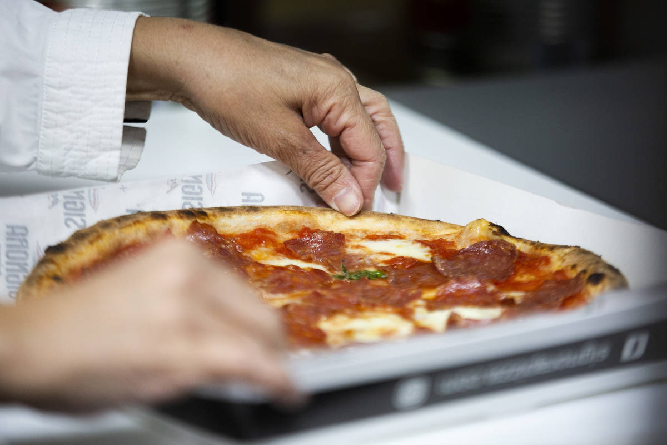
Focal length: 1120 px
Is the quilted white cuff at pixel (87,97) nearer to the point the photo was taken from than the spot at pixel (501,376)? Return a boolean. -> False
how far between the pizza at pixel (354,267) and the quilted white cuff at pixel (87,97)
[centimetres] Answer in a sentence. -> distance from the pizza at pixel (354,267) to the quilted white cuff at pixel (87,97) is roughly 18.3 cm
Report the point-to-point distance between the spot at pixel (30,381) and the pepperoni slice at pixel (479,261). [centimetres] Answer in a sentence. -> Taking depth into account, the spot at pixel (30,381) and the pepperoni slice at pixel (479,261) are 26.6 cm apart.
Depth ordering question: the spot at pixel (83,122) in front of the spot at pixel (30,381) relative to the camera? Return a boolean. -> False
Is the pepperoni slice at pixel (479,261) in excess of 28 cm from the lens? Return a boolean. -> True
How far is the pizza at pixel (354,267) from where the picture was taken (centimetres)? Answer in a sentence. -> As far as I can tell, the pizza at pixel (354,267) is 60.4 cm from the camera.
Report the depth value at the spot at pixel (61,29). [centimetres] Answer in a sentence. -> As far as I can tell, the spot at pixel (61,29) is 64.1 cm from the camera.
